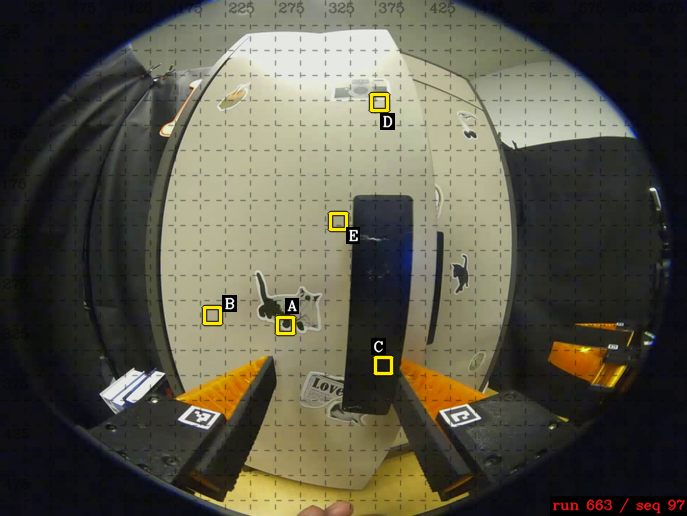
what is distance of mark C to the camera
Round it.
0.11 meters

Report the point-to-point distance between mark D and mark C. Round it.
0.19 meters

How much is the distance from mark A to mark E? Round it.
0.08 meters

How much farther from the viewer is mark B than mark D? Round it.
0.02 meters

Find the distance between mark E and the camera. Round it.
0.13 meters

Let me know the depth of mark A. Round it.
0.14 meters

